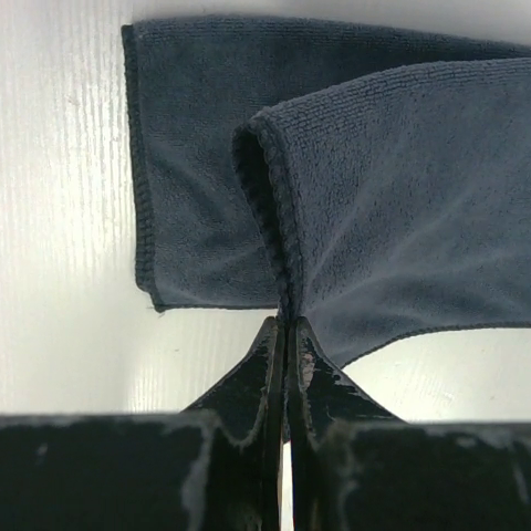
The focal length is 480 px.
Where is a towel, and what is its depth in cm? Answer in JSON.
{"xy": [464, 183], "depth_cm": 22.0}
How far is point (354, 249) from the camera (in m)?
0.188
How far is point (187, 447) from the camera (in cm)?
3.2
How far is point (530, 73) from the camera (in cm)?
21.0
